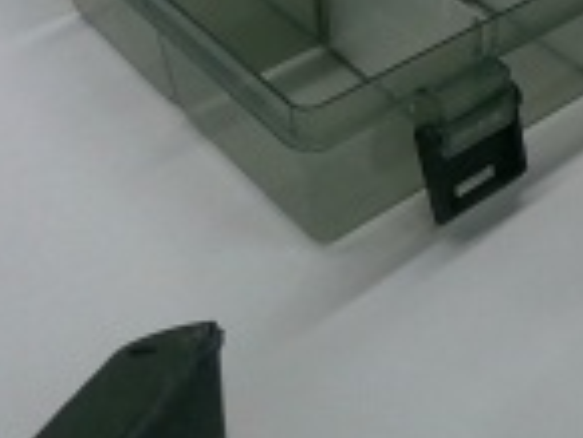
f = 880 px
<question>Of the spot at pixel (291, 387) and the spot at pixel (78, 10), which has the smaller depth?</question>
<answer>the spot at pixel (291, 387)</answer>
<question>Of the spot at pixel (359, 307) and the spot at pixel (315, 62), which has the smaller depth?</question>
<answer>the spot at pixel (359, 307)</answer>
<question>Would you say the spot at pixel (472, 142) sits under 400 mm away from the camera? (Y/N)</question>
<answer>Y</answer>
